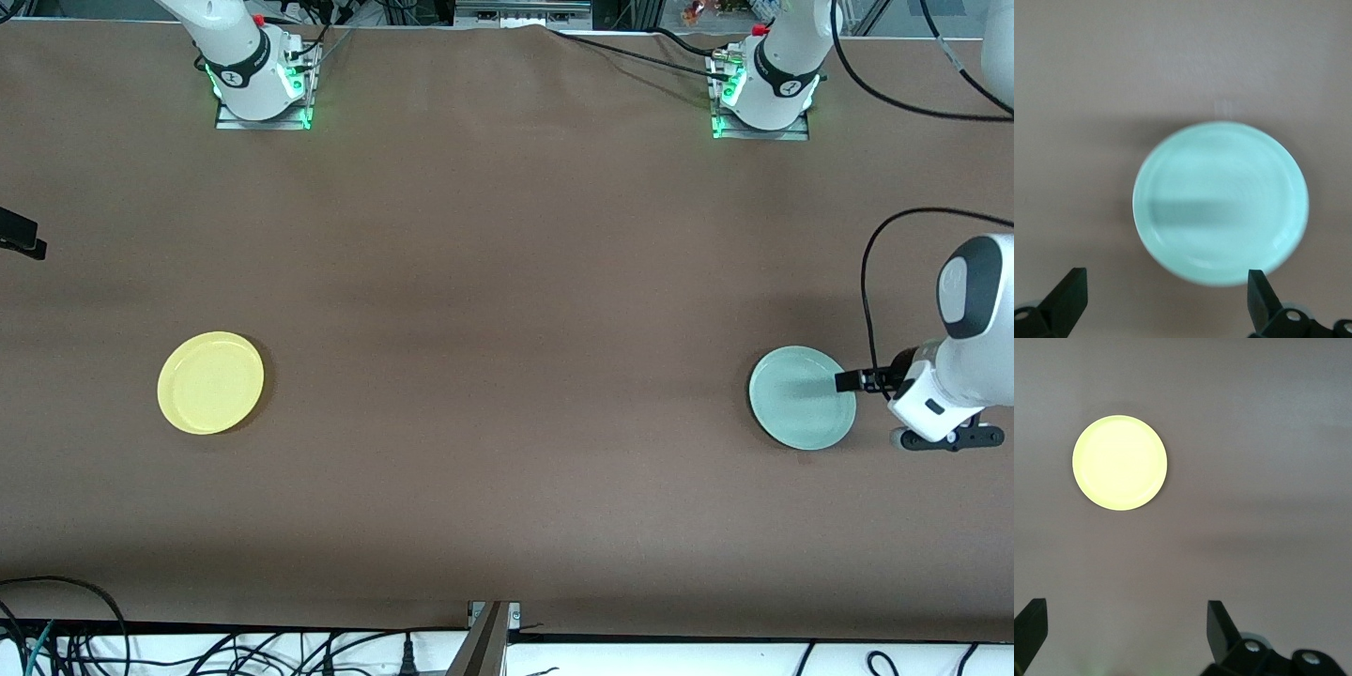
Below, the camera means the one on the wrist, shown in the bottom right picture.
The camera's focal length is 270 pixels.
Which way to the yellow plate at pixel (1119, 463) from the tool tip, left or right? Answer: left
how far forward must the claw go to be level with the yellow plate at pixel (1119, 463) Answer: about 16 in
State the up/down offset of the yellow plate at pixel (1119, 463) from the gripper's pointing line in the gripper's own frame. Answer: up 4 in
